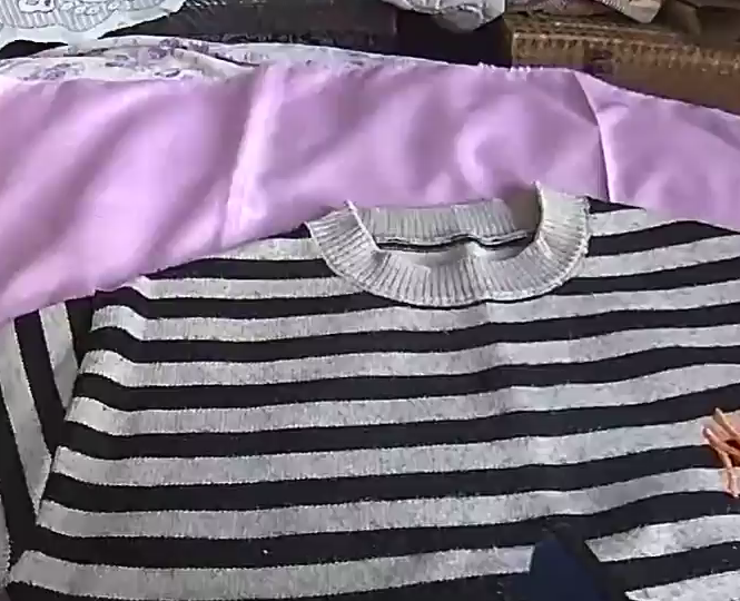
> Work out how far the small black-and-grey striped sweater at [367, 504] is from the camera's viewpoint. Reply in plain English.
Roughly 27.5 centimetres.
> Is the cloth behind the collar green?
No, it is a pinkish-purple color.
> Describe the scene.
A knit sweater with black and grey stripes and a ribbed grey collar is laid out flat. Smooth lilac fabric lies just behind it, with patterned cloth and a brown, box-like object farther back. Something orange shows at the right edge, and a dark blue shape is at the bottom.
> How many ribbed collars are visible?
Just one.
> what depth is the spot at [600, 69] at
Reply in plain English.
Maybe 59.6 centimetres.
